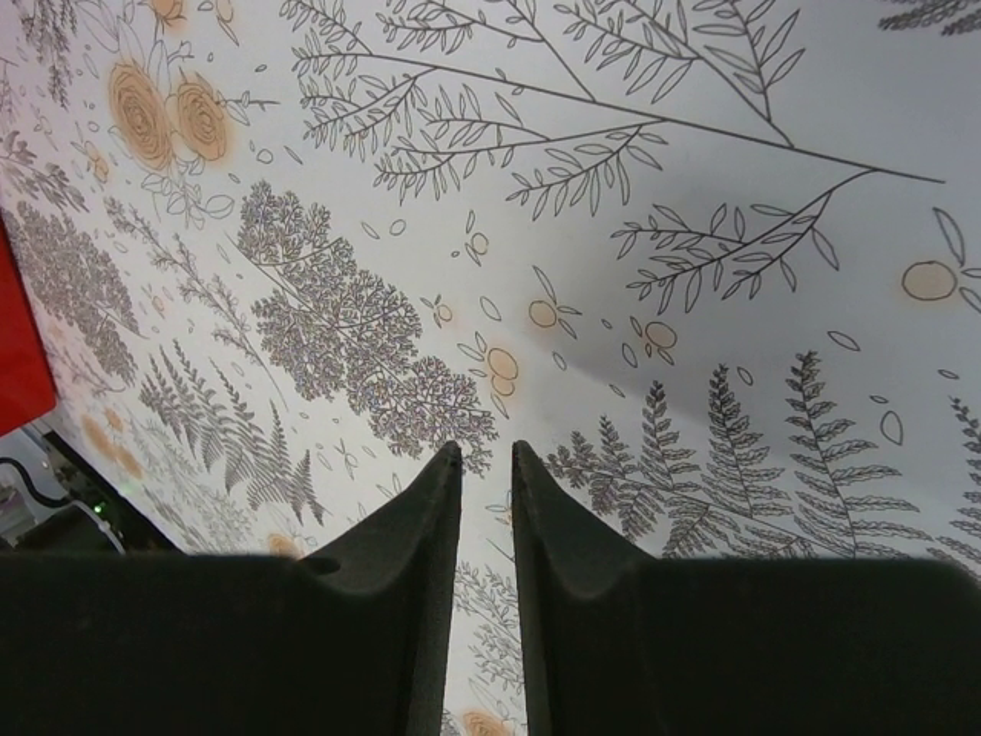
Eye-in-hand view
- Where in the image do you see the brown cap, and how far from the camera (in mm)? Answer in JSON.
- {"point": null, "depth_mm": null}
- Locate the floral cloth and estimate the distance from the camera (mm). Answer in JSON.
- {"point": [486, 451], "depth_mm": 208}
